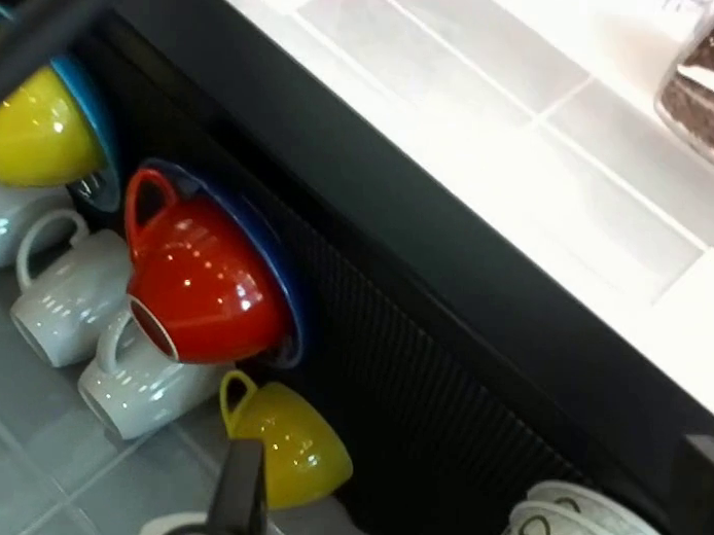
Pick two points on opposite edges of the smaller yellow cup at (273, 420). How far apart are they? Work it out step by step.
Physical span ≈ 10.5 cm
Opposite edges: (246, 373), (320, 499)
Span in the image = sqrt((320 - 246)^2 + (499 - 373)^2) = 146 px
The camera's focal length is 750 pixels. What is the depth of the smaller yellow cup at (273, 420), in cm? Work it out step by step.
Depth = focal length * physical span / span in the image = 750 * 10.5 / 146 = 53.9 cm
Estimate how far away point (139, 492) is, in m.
0.604
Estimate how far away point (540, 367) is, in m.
0.303
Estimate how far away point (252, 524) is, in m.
0.132
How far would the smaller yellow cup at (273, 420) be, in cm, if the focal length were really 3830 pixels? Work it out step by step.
Depth = focal length * physical span / span in the image = 3830 * 10.5 / 146 = 275.4 cm
